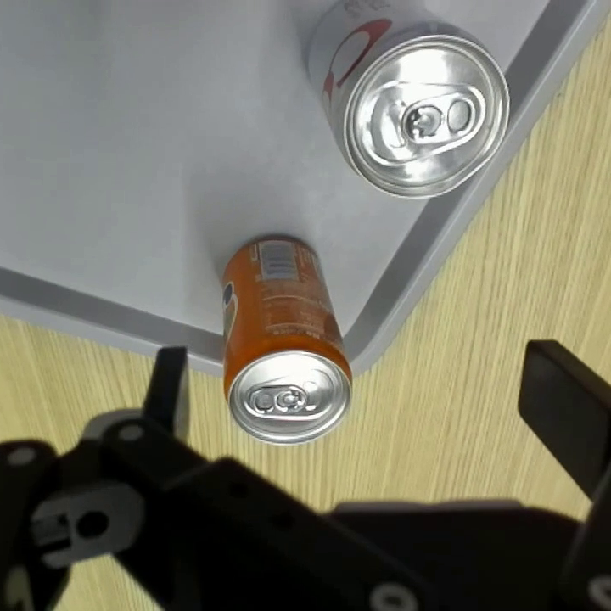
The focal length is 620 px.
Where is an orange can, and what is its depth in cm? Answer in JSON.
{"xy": [284, 305], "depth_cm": 28.4}
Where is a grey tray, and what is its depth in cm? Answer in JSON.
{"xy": [72, 170], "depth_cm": 31.9}
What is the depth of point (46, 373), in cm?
39.4
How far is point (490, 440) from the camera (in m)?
0.436
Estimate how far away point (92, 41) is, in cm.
28.6
